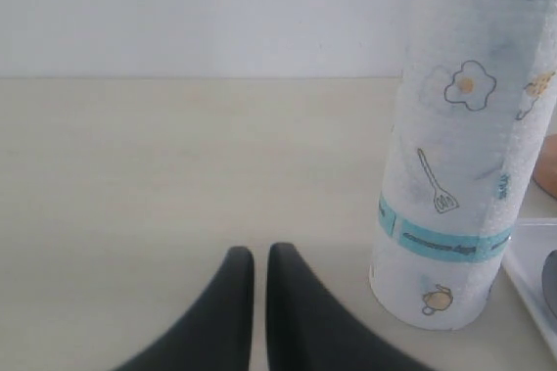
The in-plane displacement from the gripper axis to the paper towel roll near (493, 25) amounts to 10.3 cm right and 5.7 cm up.
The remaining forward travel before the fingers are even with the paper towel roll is 12.7 cm.
